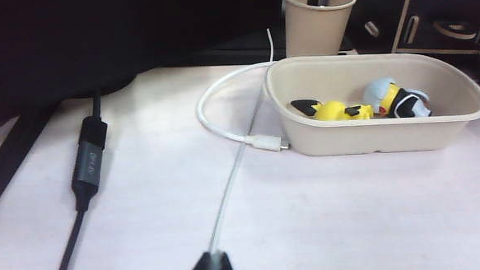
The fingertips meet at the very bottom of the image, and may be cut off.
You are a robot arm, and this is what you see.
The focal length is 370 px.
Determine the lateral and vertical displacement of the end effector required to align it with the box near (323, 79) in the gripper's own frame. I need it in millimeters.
right: 79 mm, down: 75 mm
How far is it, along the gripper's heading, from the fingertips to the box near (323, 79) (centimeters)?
approx. 29.1 cm
